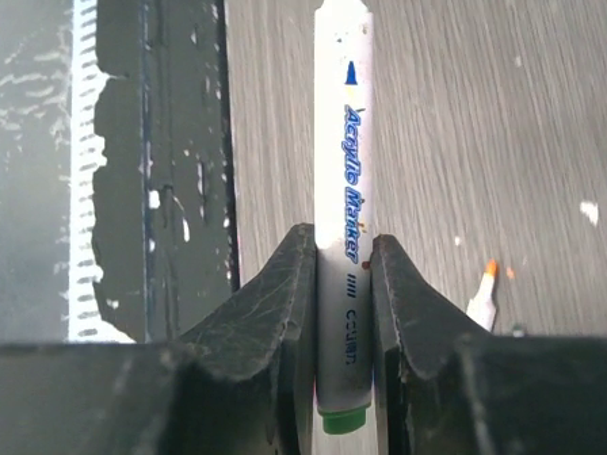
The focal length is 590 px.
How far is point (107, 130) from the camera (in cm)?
39.6
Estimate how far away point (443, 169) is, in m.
0.299
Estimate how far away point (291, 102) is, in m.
0.345
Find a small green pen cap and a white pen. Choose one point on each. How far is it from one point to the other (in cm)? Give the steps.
Small green pen cap: pixel (338, 421), depth ≈ 11.8 cm
White pen: pixel (342, 31), depth ≈ 12.3 cm
Gap across the image ≈ 8.0 cm
Depth gap = 12.3 − 11.8 = 0.5 cm
Distance = √(gap across the image² + depth gap²) = √(8.0² + 0.5²) = 8.0 cm
